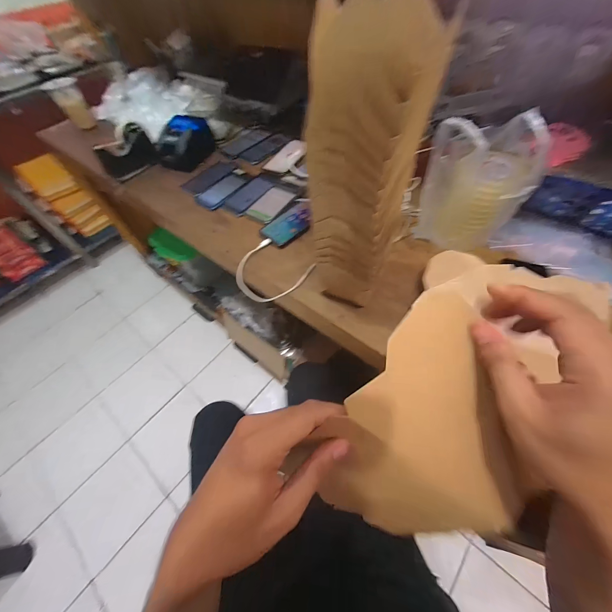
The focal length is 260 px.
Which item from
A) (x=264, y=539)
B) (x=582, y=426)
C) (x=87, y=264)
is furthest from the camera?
(x=87, y=264)

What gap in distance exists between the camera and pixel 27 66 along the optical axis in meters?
1.351

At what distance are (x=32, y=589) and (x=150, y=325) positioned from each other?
108.0 cm

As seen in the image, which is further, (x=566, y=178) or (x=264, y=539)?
(x=566, y=178)

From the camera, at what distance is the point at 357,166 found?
0.834ft

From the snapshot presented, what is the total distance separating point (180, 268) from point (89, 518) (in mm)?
1085

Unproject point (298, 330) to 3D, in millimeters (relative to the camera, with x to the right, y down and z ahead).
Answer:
(-26, 84, 887)

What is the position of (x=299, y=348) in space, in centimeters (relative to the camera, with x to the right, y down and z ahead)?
(-2.4, 14.4, 89.3)

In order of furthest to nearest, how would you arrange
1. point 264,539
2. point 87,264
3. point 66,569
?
point 87,264 → point 66,569 → point 264,539

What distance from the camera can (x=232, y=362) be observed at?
133.6 centimetres

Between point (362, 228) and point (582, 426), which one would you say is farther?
point (362, 228)

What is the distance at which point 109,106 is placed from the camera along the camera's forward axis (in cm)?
100.0

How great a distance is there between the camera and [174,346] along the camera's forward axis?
1323 millimetres

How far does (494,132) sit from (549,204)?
0.255 metres

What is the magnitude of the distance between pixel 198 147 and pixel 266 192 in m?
0.307

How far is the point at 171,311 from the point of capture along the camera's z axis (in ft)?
5.210

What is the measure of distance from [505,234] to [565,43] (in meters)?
0.429

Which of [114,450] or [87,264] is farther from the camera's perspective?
[87,264]

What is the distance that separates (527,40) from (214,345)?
4.814 ft

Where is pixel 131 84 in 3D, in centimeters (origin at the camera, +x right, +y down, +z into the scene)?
(-69.1, -87.9, 103.5)

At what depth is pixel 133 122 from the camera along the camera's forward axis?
77.2 cm

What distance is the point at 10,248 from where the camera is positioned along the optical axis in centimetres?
148.7

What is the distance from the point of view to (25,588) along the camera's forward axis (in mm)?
900
